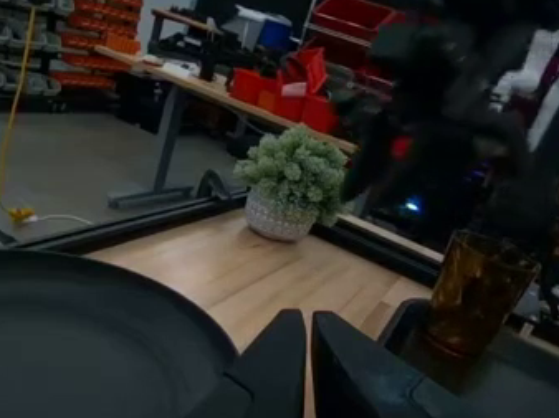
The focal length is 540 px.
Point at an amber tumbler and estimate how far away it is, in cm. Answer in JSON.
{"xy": [488, 271], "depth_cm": 50.9}
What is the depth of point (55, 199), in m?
2.96
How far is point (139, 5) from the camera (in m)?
4.60
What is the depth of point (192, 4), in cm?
465.0
